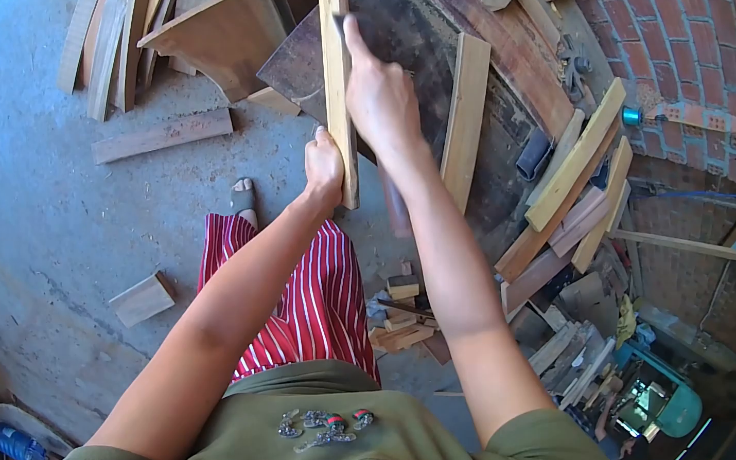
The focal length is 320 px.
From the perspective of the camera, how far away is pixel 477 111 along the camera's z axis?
0.471 meters

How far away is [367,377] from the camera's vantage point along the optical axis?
0.414 metres

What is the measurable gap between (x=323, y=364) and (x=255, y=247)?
172 millimetres

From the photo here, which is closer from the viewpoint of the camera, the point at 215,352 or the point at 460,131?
the point at 215,352

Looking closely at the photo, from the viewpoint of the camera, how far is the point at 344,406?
21.1 cm

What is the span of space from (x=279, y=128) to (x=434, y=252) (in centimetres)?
93.0

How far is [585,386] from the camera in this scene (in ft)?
4.855

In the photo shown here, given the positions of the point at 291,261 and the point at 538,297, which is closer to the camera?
the point at 291,261

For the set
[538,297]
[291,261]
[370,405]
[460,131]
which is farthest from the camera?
[538,297]

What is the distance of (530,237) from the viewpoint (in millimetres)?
602

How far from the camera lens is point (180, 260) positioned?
107.2 cm

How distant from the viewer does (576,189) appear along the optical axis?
61.1cm

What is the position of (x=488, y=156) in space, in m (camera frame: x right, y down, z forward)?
(0.221, -0.130, 0.537)

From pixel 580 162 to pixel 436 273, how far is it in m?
0.480

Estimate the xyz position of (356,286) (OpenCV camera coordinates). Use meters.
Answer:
(-0.024, 0.118, 0.658)

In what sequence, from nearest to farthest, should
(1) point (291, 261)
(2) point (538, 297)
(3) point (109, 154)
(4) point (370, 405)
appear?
(4) point (370, 405) → (1) point (291, 261) → (2) point (538, 297) → (3) point (109, 154)

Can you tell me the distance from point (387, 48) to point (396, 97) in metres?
0.184

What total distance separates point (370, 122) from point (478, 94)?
0.268 metres

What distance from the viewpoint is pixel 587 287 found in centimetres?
149.3

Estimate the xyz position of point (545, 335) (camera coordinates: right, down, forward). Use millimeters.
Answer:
(1258, 748, 1890)

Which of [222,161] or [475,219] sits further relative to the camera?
[222,161]

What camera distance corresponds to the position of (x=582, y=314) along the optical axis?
1.747 m

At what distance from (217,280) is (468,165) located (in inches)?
16.37
